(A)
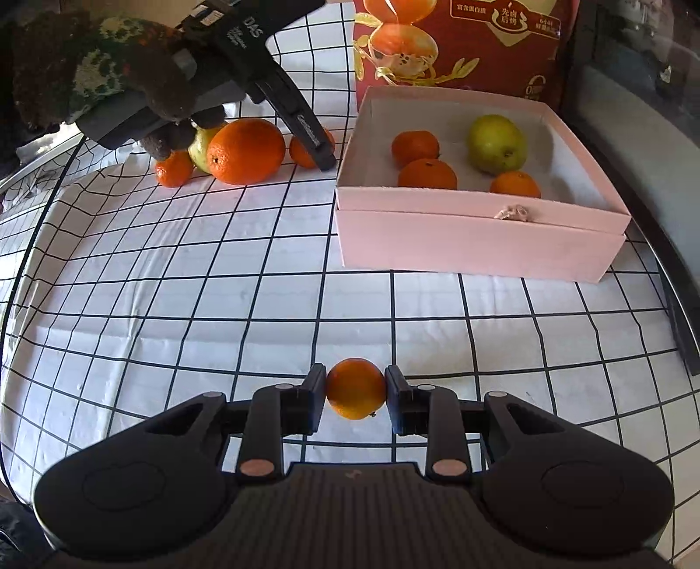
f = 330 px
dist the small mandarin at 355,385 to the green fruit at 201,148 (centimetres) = 30.1
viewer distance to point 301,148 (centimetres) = 28.4
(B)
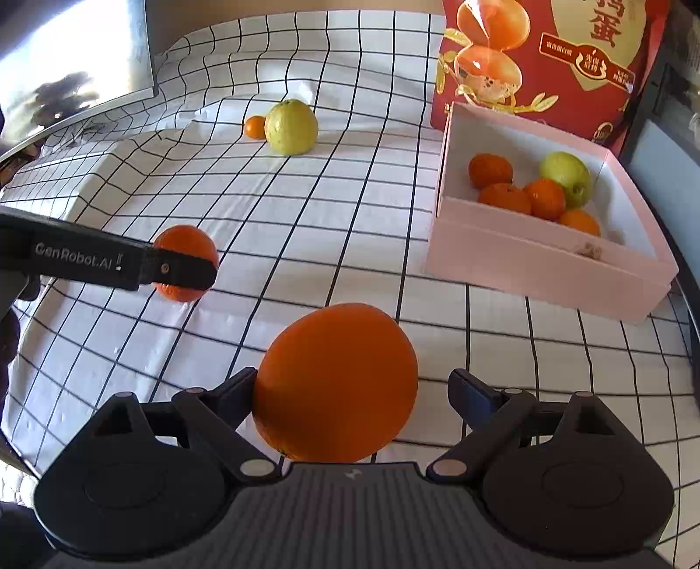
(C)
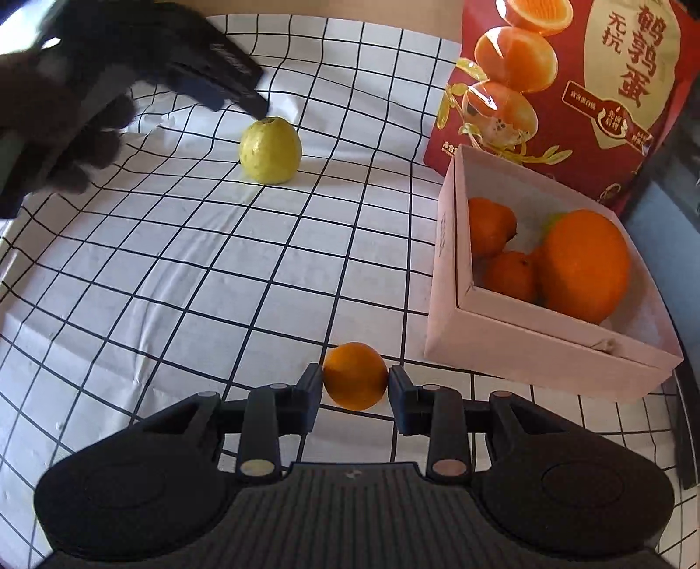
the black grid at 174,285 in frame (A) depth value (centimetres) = 23.4
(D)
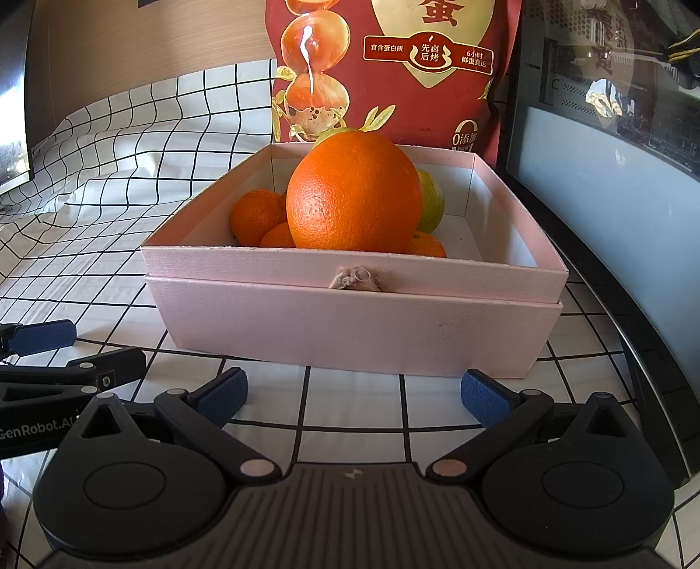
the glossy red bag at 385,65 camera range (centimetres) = 23.8
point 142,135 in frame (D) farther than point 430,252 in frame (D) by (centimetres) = 14.7
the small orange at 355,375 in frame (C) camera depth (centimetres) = 12.3
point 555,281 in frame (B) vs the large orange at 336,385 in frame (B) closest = large orange at 336,385 in frame (B)
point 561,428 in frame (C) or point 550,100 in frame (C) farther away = point 550,100 in frame (C)
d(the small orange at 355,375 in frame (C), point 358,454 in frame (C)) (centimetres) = 5.9
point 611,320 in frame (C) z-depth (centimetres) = 23.1
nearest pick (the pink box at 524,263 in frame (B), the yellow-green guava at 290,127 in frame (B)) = pink box
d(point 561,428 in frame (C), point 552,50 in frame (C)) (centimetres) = 32.3
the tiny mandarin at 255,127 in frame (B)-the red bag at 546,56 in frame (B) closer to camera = red bag
